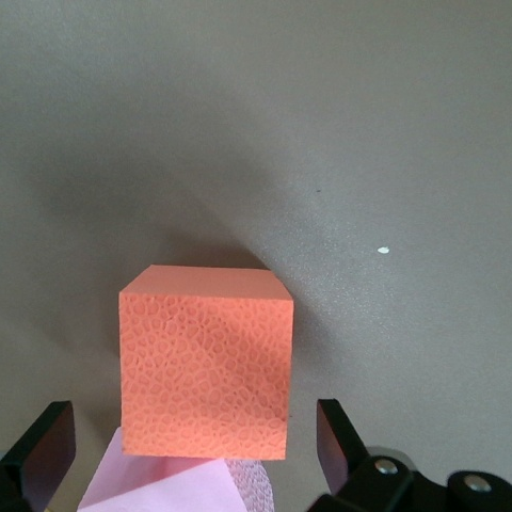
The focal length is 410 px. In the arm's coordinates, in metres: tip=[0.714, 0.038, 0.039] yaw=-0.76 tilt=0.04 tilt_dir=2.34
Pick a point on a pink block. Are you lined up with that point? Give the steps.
Pink block: pixel (159, 489)
Where the gripper would land: (195, 407)
Error right in the picture ≈ -0.012 m
Error up in the picture ≈ -0.024 m
Picture right, in the arm's axes = (cos(yaw), sin(yaw)) = (cos(-0.76), sin(-0.76)) = (0.725, -0.689)
Picture up, in the arm's axes = (-sin(yaw), cos(yaw)) = (0.689, 0.725)
Move = error right × picture right + error up × picture up = -0.012 × (0.725, -0.689) + (-0.024) × (0.689, 0.725) = (-0.025, -0.009) m
Target = tip + move = (0.714, 0.038) + (-0.025, -0.009) = (0.689, 0.029) m
Length of the move = √((-0.025)² + (-0.009)²) = 0.027 m
Lined up (within 0.02 m)? 0.027 ≥ 0.02, so no
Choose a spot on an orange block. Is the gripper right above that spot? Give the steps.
Orange block: pixel (207, 361)
Where the gripper would land: (195, 407)
Error right in the picture ≈ 0.007 m
Error up in the picture ≈ 0.027 m
Picture right, in the arm's axes = (cos(yaw), sin(yaw)) = (cos(-0.76), sin(-0.76)) = (0.725, -0.689)
Picture up, in the arm's axes = (-sin(yaw), cos(yaw)) = (0.689, 0.725)
Move = error right × picture right + error up × picture up = 0.007 × (0.725, -0.689) + 0.027 × (0.689, 0.725) = (0.024, 0.015) m
Target = tip + move = (0.714, 0.038) + (0.024, 0.015) = (0.738, 0.053) m
Length of the move = √(0.024² + 0.015²) = 0.028 m
Lined up (within 0.02 m)? 0.028 ≥ 0.02, so no
